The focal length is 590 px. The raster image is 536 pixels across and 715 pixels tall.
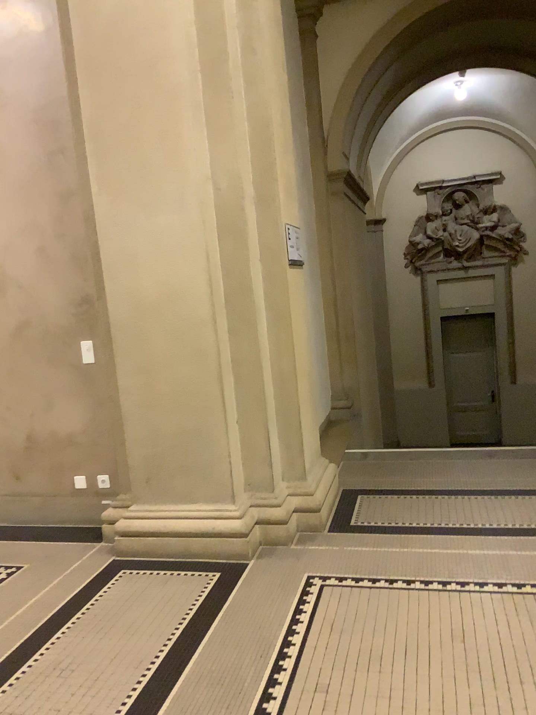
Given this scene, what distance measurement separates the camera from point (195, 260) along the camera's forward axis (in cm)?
319

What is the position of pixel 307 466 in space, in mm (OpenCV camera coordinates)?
(255, 738, 3752)

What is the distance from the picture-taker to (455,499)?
147 inches

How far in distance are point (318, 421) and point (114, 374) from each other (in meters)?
1.42

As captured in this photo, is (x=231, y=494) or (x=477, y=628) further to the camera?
(x=231, y=494)

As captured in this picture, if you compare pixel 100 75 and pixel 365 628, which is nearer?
pixel 365 628

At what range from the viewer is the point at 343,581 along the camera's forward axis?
288 centimetres

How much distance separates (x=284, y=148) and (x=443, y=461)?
263cm

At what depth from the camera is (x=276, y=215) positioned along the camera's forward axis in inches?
134

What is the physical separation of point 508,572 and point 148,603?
171 cm

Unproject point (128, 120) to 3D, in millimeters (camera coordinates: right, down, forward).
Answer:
(-741, -1230, 3178)

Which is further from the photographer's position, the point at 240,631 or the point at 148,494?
the point at 148,494

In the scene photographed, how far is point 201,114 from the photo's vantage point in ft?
10.3

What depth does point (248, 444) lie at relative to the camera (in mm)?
3473

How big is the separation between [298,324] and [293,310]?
14 cm

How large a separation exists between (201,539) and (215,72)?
8.45ft

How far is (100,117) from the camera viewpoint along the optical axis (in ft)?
10.5

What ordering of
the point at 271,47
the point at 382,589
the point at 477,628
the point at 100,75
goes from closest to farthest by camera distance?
the point at 477,628 → the point at 382,589 → the point at 100,75 → the point at 271,47

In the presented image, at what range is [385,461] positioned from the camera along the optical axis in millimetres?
4742

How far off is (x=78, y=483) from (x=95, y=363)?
32.7 inches

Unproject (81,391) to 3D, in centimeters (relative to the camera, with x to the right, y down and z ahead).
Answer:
(-122, 27, 390)

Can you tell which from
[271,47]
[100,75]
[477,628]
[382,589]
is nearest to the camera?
[477,628]

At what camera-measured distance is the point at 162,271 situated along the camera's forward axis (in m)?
3.24
